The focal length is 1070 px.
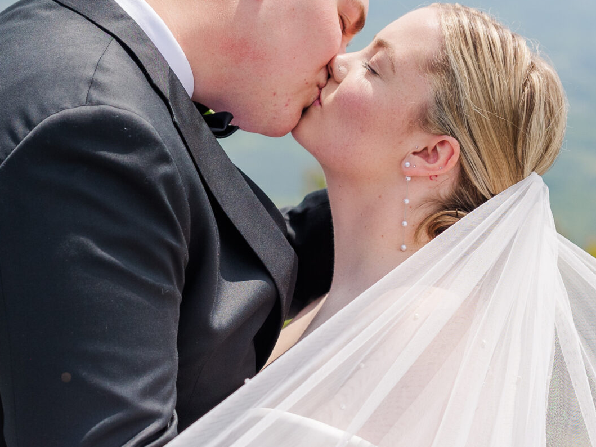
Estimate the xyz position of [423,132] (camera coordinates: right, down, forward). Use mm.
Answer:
(303, -219, 2593)

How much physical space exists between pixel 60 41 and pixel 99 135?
263 millimetres

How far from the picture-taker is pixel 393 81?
2587mm

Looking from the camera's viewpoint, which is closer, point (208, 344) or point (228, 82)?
point (208, 344)

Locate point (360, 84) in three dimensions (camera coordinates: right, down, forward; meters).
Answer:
(0.15, -0.33, 2.59)

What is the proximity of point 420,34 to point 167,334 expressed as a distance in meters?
1.23

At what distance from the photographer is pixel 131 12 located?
6.76 feet

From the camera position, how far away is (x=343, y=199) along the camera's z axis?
2720 millimetres

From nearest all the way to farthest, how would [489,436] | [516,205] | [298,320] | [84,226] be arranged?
1. [84,226]
2. [489,436]
3. [516,205]
4. [298,320]

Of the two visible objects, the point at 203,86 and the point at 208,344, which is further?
the point at 203,86

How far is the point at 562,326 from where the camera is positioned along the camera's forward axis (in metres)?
2.17

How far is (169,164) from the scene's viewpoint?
172cm

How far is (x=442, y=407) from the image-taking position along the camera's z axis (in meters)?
1.98

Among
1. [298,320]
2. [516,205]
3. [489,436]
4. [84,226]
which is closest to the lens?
[84,226]

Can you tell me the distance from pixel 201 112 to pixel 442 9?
72 centimetres

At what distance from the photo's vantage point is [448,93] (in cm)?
256

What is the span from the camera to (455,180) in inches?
104

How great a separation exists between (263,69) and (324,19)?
16 cm

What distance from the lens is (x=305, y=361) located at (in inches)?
74.7

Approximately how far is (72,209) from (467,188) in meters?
1.29

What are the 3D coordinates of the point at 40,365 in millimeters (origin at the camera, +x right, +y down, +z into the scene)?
(-373, 207, 1578)

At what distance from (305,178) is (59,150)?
16517mm

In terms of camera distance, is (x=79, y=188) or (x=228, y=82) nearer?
(x=79, y=188)
